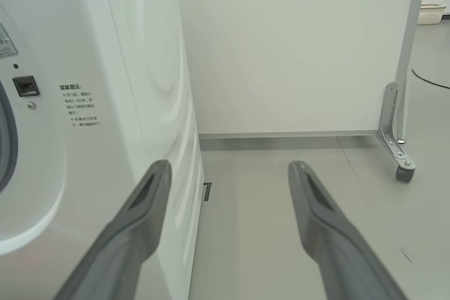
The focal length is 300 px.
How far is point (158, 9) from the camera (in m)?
0.456
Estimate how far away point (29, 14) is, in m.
0.247
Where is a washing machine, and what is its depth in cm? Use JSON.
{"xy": [10, 104], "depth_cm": 31.1}
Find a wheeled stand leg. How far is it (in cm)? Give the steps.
Pixel: (406, 167)
Edge pixels: (384, 96), (402, 181)
Size in the image = sqrt((402 - 384)^2 + (181 - 96)^2) = 87 px
True size ≈ 24.4 cm
Distance = focal length * true size / size in the image = 300 * 24.4 / 87 = 84.1 cm
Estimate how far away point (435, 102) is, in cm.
120.4
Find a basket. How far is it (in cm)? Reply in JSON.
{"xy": [430, 11], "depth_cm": 240.7}
